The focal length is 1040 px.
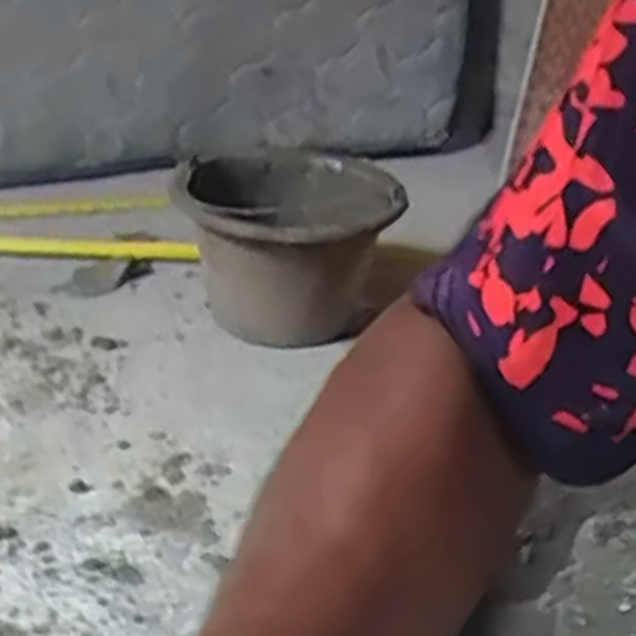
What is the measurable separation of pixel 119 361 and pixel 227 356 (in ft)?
0.366

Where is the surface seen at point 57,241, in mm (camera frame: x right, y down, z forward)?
(-322, -95, 1302)

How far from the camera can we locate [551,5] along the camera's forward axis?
5.662ft

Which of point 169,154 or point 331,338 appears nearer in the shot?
point 331,338

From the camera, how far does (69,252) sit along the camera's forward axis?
4.208 ft

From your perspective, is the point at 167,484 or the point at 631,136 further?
the point at 167,484

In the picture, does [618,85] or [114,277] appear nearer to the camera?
[618,85]

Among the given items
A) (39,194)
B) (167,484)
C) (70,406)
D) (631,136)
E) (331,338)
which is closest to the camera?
(631,136)

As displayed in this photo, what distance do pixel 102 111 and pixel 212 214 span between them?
577 mm

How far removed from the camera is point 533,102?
1.703 m

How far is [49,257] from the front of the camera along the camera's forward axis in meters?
1.267

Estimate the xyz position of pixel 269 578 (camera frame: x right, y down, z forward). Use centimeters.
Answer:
(-1.3, 6.8, 26.8)

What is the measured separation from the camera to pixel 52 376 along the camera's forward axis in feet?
3.403

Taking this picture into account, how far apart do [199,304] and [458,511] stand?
91.9 centimetres

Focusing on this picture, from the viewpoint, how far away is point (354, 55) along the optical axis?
1690 mm

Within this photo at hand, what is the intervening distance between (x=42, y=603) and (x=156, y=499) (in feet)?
0.479

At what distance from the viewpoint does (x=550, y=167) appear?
304mm

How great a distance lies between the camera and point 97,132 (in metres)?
1.511

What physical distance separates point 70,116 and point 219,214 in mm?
559

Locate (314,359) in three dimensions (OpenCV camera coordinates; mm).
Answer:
(-3, 44, 1084)

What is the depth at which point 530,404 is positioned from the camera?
0.307 metres

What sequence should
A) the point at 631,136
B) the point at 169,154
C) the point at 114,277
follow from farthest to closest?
the point at 169,154 → the point at 114,277 → the point at 631,136

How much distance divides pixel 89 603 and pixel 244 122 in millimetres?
1049
